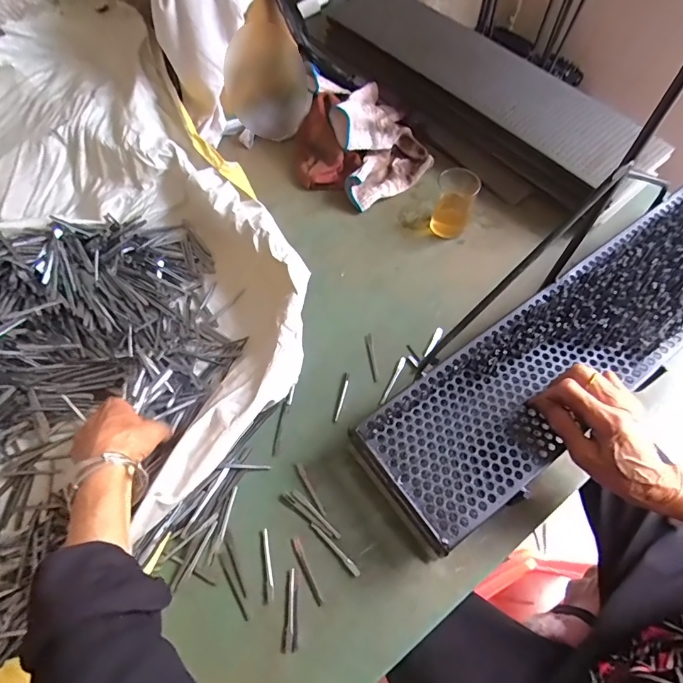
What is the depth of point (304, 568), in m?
0.434
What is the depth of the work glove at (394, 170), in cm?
68.0
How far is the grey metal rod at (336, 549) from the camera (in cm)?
44.2
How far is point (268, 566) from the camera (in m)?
0.443
